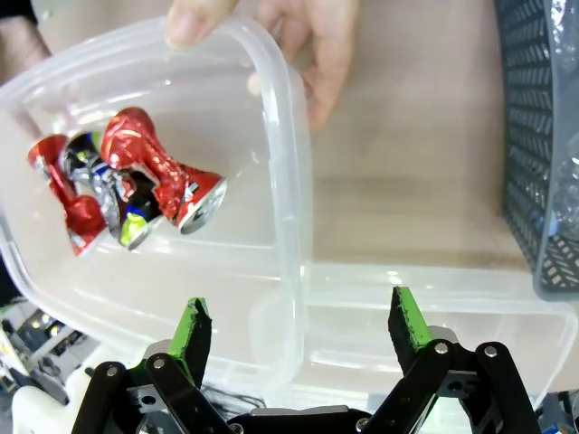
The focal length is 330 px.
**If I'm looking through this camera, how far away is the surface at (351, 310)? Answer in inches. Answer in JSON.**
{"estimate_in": 14.8}

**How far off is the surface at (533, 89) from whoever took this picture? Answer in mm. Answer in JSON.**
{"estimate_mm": 172}

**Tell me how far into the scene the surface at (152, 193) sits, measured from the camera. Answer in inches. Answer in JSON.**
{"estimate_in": 9.3}

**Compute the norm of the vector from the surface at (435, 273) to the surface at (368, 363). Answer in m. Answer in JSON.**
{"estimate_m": 0.161}

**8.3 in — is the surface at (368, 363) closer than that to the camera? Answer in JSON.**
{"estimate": false}

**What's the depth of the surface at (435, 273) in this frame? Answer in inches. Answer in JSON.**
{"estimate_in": 12.9}

